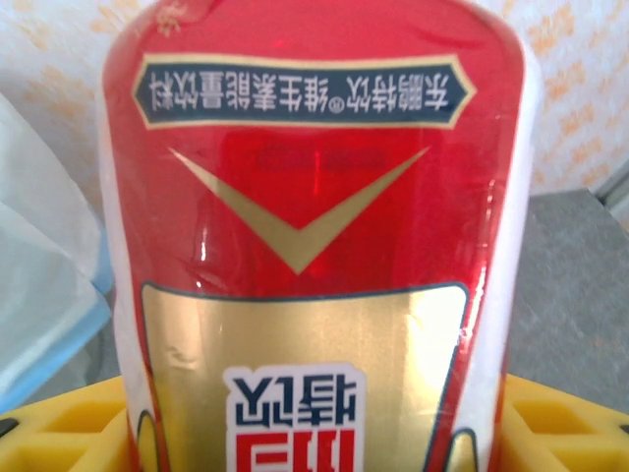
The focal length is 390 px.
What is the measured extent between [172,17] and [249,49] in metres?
0.01

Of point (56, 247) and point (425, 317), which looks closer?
point (425, 317)

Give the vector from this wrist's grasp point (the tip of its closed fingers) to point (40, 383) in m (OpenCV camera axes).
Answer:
(-0.183, 0.064, 0.166)

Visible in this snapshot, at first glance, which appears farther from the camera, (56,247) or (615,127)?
(615,127)

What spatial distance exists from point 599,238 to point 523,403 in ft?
2.37

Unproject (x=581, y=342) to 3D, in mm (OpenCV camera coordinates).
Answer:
(366, 142, 516)

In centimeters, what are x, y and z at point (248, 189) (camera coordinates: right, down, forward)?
(-0.9, -0.7, 5.6)

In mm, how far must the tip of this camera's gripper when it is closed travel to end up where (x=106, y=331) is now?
429

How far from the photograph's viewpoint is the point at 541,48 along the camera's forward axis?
43.6 cm

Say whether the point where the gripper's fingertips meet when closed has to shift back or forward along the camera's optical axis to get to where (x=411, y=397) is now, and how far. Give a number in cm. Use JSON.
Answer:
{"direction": "back", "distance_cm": 3.5}

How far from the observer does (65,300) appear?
25.1 cm

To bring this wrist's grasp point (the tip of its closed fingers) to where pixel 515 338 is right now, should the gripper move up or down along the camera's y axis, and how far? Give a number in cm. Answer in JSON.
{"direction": "down", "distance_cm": 10.0}

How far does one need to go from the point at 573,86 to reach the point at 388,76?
0.57 meters

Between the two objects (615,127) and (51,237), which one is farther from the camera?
(615,127)

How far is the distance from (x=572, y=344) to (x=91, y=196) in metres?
0.64

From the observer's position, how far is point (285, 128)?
5.6 cm

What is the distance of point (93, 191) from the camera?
43.9 centimetres

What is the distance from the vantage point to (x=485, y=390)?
62 mm

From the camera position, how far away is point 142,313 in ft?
0.19

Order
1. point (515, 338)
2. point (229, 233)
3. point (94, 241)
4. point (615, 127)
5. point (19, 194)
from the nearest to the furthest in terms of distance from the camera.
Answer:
point (229, 233) < point (19, 194) < point (94, 241) < point (515, 338) < point (615, 127)

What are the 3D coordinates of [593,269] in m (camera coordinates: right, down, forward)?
(0.441, 0.051, 0.596)

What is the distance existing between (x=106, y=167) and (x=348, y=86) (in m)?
0.04

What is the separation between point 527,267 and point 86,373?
598 mm

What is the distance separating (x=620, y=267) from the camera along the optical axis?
1.984ft

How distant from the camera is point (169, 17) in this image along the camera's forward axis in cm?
5.8

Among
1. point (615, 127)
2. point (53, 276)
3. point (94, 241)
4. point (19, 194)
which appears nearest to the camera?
point (19, 194)

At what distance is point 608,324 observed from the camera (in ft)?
1.76
